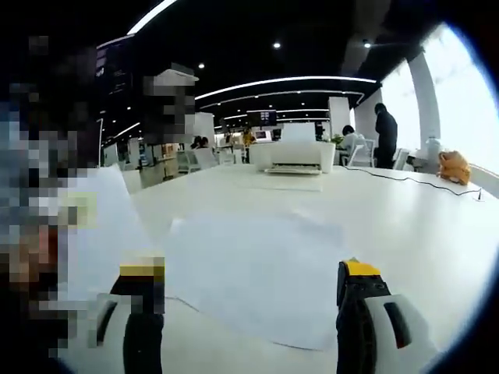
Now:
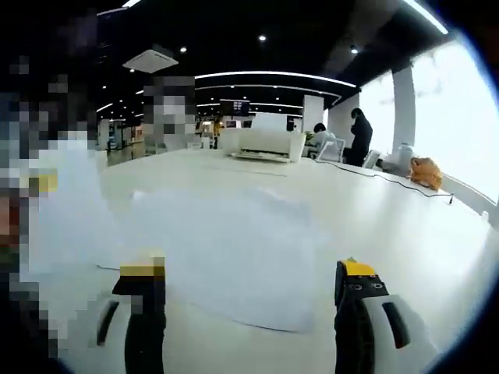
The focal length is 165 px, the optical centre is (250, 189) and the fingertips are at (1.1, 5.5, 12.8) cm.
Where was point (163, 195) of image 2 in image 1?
[200, 220]
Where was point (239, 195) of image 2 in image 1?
[273, 219]
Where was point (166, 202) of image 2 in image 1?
[203, 229]
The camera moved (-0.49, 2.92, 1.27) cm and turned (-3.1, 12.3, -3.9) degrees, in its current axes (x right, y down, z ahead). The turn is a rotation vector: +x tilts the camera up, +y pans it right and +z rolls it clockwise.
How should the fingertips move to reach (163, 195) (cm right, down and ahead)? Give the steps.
Match in image 1: (200, 220)
Lens distortion: too large to triangulate
Estimated depth ≈ 29.4 cm
Right of the camera ≈ -17.2 cm
Down from the camera ≈ 1.2 cm
From the fingertips = (right, down, depth) − fingertips = (-17.2, 1.2, 29.4) − (1.1, 5.5, 12.8) = (-18.3, -4.3, 16.6) cm
Would closing now pinch that exact spot? no
